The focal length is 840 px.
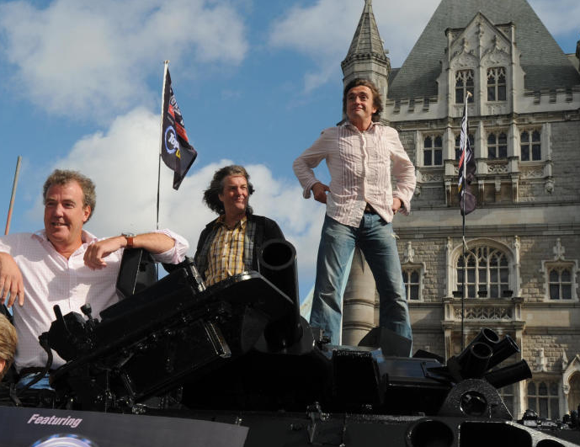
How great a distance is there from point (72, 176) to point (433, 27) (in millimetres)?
40402

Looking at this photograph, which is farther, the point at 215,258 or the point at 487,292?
the point at 487,292

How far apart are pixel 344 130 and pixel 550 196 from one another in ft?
104

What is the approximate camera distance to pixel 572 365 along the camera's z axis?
32645 millimetres

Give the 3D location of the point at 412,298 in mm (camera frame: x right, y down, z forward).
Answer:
(5143, 3157, 35194)

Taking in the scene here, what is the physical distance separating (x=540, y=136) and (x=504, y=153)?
1.81 metres

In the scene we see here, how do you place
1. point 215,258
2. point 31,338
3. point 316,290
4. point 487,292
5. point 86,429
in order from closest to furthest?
point 86,429 < point 31,338 < point 215,258 < point 316,290 < point 487,292

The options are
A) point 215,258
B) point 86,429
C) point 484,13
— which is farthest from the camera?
point 484,13

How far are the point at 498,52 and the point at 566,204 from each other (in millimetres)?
8376

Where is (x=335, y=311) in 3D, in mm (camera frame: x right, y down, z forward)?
(320, 616, 5876)

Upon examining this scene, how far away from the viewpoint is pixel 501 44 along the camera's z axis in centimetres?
3972

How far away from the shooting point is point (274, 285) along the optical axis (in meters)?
3.23

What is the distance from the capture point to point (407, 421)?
3280 millimetres

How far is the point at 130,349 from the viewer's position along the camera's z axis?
3.16m

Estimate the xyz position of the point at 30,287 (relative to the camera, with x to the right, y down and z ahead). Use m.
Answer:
(-1.21, 0.30, 3.88)

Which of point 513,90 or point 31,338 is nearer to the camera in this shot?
point 31,338

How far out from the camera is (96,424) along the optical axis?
259 cm

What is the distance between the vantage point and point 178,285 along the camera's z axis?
315 centimetres

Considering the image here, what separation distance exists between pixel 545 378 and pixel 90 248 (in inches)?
1247

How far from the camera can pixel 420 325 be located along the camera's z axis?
112 ft

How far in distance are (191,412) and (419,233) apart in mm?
32951

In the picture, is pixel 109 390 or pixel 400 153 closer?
pixel 109 390

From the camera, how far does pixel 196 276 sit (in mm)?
3186
